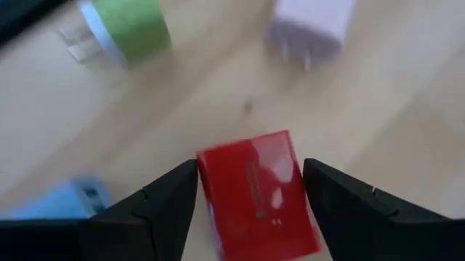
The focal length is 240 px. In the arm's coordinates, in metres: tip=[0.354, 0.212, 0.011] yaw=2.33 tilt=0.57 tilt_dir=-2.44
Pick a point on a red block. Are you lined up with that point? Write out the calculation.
Red block: at (251, 176)
Going straight down, the gripper lands at: (254, 169)
Error right in the picture ≈ -0.003 m
Error up in the picture ≈ -0.004 m
Picture right, in the arm's axes = (cos(yaw), sin(yaw)) = (cos(2.33), sin(2.33)) = (-0.688, 0.725)
Picture up, in the arm's axes = (-sin(yaw), cos(yaw)) = (-0.725, -0.688)
Move = error right * picture right + error up * picture up = -0.003 * (-0.688, 0.725) + (-0.004) * (-0.725, -0.688) = (0.005, 0.001) m
Goal = tip + move = (0.354, 0.212) + (0.005, 0.001) = (0.359, 0.213) m
Distance to move = sqrt(0.005^2 + 0.001^2) = 0.005 m
Lined up (within 0.02 m)? 0.005 < 0.02, so yes
